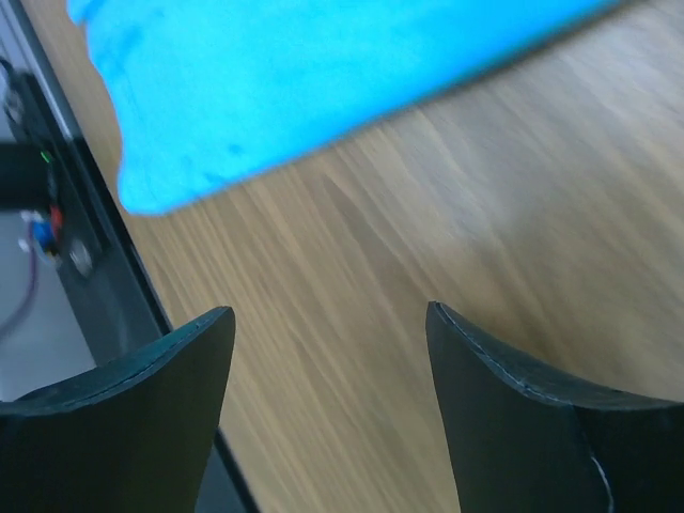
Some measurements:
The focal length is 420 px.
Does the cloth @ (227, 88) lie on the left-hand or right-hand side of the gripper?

It's left for the cloth @ (227, 88).

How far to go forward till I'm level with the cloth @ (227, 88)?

13.3 cm ahead.

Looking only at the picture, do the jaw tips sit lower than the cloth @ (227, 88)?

Yes.

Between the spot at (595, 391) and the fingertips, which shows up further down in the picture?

In the picture, the spot at (595, 391) appears further down.

